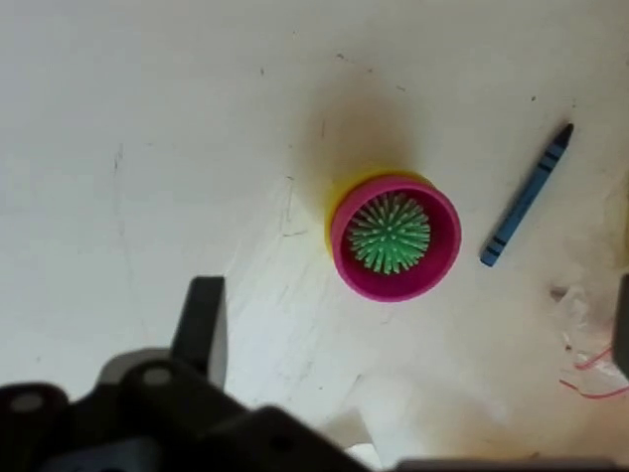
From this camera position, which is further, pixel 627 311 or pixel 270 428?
pixel 627 311

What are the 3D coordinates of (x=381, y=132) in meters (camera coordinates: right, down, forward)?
(0.033, -0.052, 0.365)

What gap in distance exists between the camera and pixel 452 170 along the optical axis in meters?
0.382

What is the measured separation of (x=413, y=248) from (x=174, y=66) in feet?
0.459

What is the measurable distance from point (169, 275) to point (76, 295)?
4.8 centimetres

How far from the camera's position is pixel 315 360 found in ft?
1.355

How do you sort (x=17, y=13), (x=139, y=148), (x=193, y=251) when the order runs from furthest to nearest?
(x=193, y=251)
(x=139, y=148)
(x=17, y=13)

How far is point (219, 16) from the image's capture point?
12.86 inches

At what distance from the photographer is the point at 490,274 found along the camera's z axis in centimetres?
41.4

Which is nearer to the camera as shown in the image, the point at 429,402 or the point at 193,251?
the point at 193,251

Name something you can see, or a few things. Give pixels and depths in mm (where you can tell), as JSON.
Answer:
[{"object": "white counter", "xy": [125, 89], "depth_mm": 332}, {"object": "green toy", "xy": [390, 234], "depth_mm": 336}, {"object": "blue crayon", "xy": [528, 195], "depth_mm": 388}, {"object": "pink bowl", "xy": [443, 240], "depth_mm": 339}, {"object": "yellow bowl", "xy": [345, 191]}]

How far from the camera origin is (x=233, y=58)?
33.6 cm

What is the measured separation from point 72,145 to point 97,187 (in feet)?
0.078

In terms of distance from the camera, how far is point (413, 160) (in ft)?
1.230

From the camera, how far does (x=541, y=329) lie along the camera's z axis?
1.433 ft

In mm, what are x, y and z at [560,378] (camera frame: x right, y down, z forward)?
(150, 86, 455)

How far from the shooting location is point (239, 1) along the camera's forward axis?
0.326 m

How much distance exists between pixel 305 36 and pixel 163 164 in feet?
0.301
